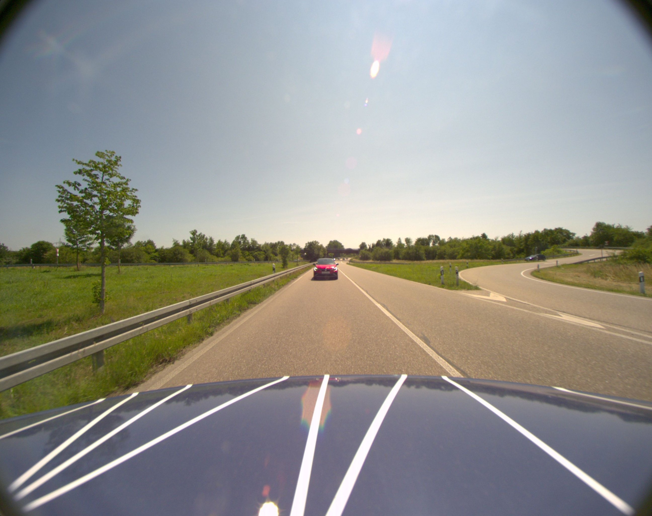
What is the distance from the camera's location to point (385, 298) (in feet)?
29.9

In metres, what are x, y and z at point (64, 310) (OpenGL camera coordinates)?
(-8.73, -1.66, -7.60)

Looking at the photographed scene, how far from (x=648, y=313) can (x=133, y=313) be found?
15665 millimetres

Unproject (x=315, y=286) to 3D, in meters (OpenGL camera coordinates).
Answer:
(-0.68, -1.54, -13.47)

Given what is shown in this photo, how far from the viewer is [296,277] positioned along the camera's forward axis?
740 inches

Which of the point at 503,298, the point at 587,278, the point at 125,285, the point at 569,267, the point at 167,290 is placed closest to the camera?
the point at 503,298

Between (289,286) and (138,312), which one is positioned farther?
(289,286)

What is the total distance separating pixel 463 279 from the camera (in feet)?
53.8

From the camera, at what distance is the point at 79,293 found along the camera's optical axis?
35.9 ft

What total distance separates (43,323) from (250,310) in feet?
18.3

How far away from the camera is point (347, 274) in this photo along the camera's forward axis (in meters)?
22.9

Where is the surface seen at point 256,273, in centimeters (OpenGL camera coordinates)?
(-666, -125, -2154)

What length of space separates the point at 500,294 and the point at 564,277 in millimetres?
18143

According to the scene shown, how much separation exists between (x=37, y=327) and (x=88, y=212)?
3.25 metres

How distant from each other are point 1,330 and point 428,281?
59.9ft

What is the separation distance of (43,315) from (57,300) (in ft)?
9.24

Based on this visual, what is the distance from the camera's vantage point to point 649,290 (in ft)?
41.3

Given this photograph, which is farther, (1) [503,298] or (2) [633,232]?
(2) [633,232]

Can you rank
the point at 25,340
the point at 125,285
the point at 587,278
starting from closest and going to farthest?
the point at 25,340 → the point at 125,285 → the point at 587,278

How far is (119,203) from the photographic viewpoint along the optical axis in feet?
21.4

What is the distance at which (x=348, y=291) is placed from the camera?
37.8 ft

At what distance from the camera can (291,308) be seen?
7886 millimetres

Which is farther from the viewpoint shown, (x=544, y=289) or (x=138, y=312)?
(x=544, y=289)
